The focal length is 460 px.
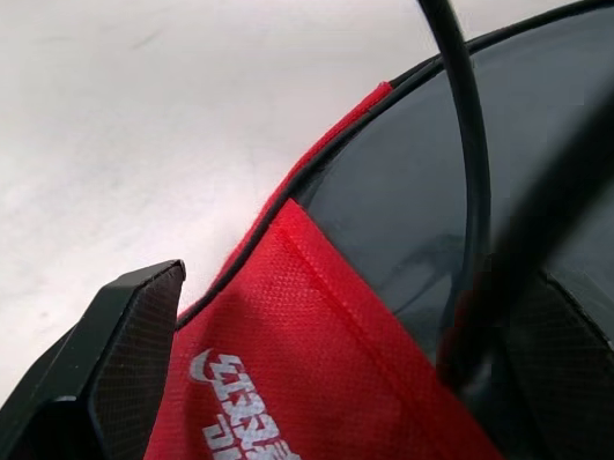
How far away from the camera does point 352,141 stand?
141mm

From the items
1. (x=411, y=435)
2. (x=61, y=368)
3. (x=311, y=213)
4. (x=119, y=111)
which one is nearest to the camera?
(x=61, y=368)

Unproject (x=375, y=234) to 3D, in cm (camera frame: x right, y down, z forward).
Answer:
(1.8, 0.1, 12.4)

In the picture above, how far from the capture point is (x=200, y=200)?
0.167 m

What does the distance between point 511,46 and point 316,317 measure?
0.113 metres

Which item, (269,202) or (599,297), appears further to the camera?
(269,202)

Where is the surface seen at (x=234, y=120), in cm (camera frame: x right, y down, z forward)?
(-3.0, -4.5, 18.8)

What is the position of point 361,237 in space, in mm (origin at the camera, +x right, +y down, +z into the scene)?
(15, 2, 125)

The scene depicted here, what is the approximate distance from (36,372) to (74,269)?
0.112 meters

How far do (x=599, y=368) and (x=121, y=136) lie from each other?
19.0cm

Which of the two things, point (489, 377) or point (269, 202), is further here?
point (269, 202)

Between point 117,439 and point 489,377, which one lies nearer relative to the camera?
point 117,439

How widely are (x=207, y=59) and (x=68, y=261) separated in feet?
0.377

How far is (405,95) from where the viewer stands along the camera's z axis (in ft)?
0.482

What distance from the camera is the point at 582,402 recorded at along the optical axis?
7.1cm

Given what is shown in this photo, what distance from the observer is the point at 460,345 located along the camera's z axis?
3.72 inches

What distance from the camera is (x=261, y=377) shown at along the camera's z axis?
0.100 metres

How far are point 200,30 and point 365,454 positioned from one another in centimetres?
21.6

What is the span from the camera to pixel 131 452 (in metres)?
0.069

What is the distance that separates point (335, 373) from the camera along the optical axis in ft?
0.319

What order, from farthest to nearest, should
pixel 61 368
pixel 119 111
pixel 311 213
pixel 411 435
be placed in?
pixel 119 111 > pixel 311 213 > pixel 411 435 > pixel 61 368

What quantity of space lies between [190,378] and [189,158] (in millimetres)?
106

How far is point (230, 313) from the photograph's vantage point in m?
0.112
